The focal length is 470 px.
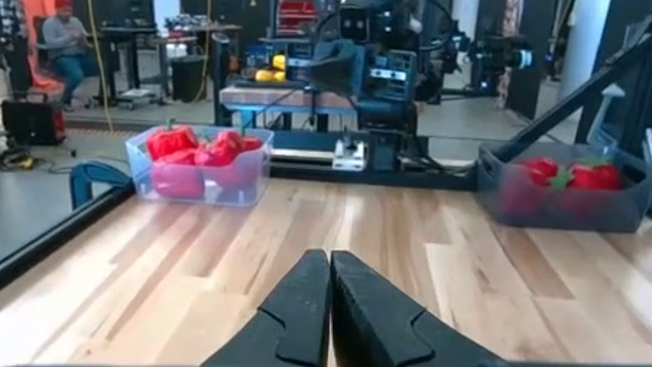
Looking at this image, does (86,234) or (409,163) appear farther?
(409,163)

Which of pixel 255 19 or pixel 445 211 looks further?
pixel 255 19

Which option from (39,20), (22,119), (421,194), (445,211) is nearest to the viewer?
(445,211)

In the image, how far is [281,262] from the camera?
1.647ft

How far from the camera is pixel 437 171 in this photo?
76.9 centimetres

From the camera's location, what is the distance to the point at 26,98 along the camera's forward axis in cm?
406.6

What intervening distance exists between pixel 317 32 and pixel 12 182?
328.6 centimetres

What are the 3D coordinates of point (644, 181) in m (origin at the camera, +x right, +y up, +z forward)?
(0.389, 0.002, 0.603)

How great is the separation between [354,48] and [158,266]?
339 millimetres

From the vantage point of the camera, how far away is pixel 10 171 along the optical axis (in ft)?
10.869

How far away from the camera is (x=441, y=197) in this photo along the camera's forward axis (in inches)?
28.15

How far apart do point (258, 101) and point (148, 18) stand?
375.2 centimetres

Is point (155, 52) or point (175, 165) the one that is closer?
point (175, 165)

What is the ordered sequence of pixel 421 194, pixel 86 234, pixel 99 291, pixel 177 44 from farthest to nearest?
pixel 177 44, pixel 421 194, pixel 86 234, pixel 99 291

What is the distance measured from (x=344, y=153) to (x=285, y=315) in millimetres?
771

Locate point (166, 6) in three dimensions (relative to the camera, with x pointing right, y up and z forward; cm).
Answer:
(-167.1, 185.6, 481.4)

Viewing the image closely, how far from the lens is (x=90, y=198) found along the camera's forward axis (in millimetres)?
660

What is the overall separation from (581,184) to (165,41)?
5223 millimetres

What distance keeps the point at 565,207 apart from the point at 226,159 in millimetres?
438

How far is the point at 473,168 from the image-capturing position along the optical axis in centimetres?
74.9

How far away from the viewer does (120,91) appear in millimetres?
5290

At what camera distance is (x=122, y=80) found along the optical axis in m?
5.274

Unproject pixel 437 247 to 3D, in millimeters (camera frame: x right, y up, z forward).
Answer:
(127, -75, 552)
